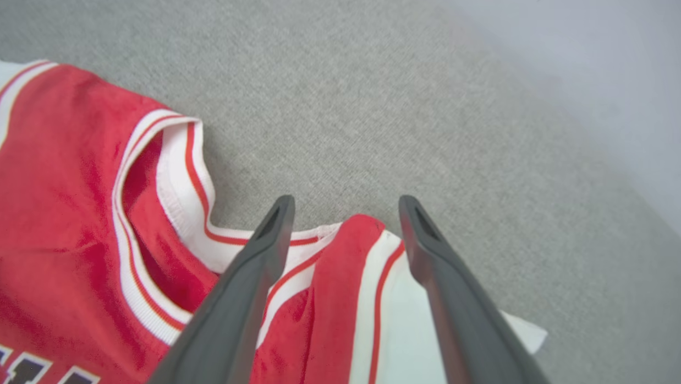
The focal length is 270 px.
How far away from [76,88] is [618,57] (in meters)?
0.48

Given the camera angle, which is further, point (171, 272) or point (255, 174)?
point (255, 174)

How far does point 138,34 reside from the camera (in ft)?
0.51

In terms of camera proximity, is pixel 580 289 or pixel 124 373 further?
pixel 580 289

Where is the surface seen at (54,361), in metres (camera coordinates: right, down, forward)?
(-0.125, 0.074, 0.109)

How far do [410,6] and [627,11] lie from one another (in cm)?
23.9

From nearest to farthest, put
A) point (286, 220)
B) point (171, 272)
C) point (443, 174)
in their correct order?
point (286, 220), point (171, 272), point (443, 174)

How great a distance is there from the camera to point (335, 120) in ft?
0.55

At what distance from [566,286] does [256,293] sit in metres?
0.21

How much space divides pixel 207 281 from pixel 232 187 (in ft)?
0.17

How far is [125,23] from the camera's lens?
0.16m

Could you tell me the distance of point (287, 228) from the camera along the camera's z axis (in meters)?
0.10

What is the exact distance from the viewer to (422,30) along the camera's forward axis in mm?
205

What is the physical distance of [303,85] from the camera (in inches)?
6.65

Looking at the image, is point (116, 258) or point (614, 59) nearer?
point (116, 258)

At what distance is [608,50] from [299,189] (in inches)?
15.00

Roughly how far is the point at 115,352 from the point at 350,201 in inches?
5.17

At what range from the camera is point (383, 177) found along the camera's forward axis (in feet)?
0.54

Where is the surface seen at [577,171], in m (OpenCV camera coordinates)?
(0.190, -0.016, 0.206)

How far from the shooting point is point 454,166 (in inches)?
7.01

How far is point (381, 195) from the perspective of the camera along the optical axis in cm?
16.3

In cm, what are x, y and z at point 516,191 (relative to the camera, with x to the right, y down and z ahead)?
(12.4, 0.0, 18.5)

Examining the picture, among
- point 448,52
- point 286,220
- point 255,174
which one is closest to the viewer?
point 286,220
